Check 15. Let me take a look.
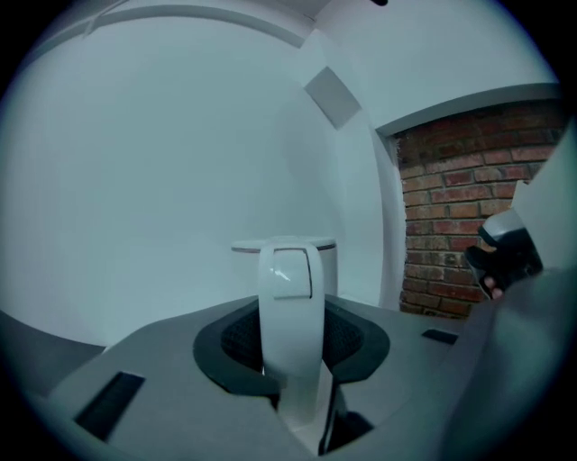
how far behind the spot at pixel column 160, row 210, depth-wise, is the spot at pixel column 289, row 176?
5.9 inches
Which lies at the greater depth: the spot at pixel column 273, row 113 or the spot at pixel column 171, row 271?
the spot at pixel column 273, row 113
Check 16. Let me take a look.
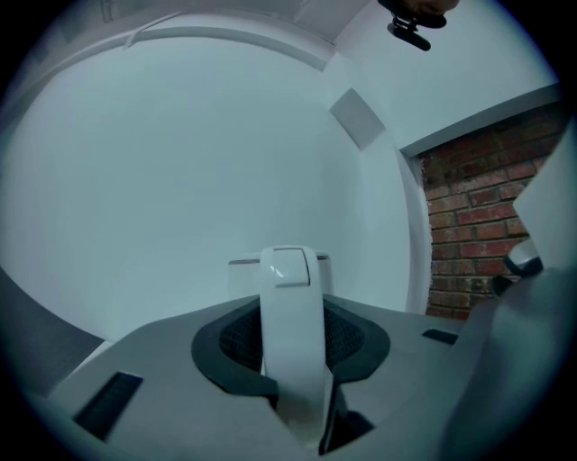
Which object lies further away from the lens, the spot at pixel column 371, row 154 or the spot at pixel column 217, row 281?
the spot at pixel column 371, row 154
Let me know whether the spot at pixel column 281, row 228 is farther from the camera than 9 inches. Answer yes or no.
yes
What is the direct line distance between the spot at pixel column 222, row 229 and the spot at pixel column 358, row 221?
15.3 inches
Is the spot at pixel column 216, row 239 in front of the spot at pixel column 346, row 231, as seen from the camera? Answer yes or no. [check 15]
yes
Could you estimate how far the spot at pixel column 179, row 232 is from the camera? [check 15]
8.5 inches
